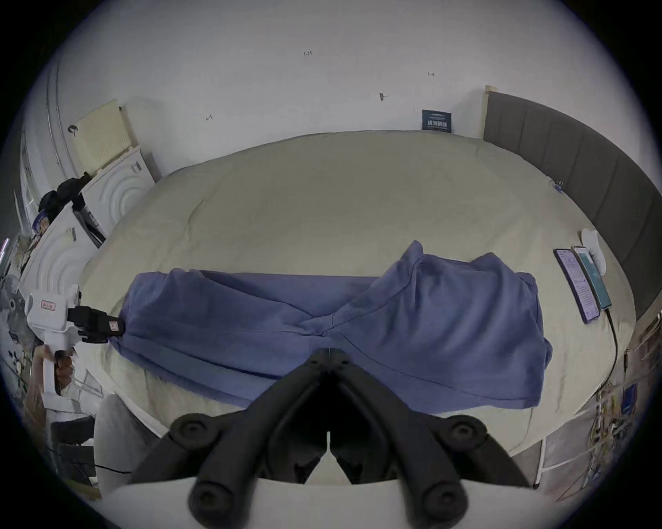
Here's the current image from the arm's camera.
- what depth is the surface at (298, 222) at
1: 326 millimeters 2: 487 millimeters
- 1
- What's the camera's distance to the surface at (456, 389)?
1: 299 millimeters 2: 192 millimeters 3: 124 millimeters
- 3
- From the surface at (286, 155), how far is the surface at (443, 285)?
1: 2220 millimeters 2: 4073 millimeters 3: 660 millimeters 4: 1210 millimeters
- 3
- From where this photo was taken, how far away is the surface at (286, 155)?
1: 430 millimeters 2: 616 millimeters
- 2
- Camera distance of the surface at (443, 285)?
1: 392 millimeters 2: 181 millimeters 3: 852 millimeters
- 2
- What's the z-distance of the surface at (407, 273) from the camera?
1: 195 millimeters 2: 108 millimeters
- 1
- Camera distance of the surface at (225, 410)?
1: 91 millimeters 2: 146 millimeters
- 2
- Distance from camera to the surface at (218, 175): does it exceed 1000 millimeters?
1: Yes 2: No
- 2
